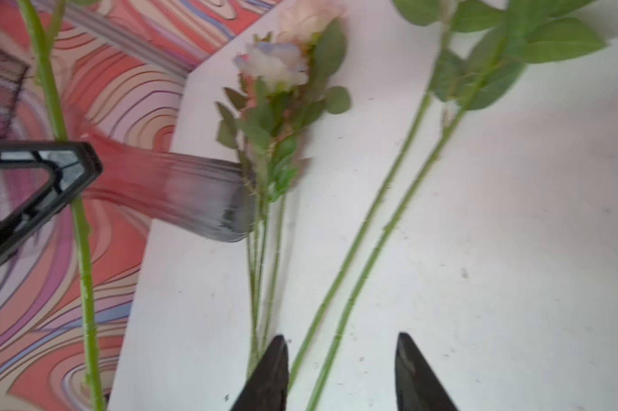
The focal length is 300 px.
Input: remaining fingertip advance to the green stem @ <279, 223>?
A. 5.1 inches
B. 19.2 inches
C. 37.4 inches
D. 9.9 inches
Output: D
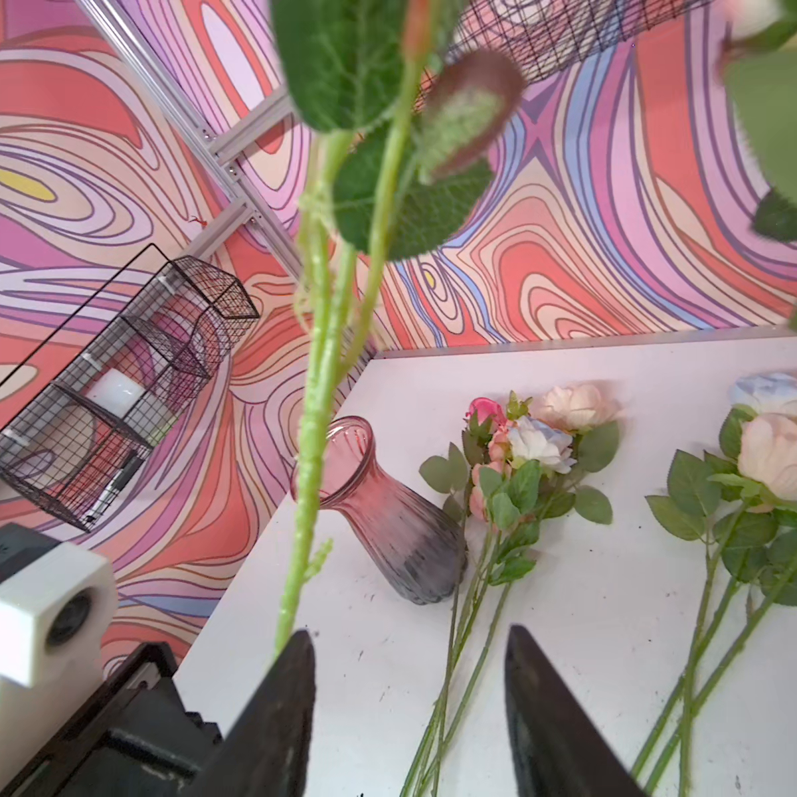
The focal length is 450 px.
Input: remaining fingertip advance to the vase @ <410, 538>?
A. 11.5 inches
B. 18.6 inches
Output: A
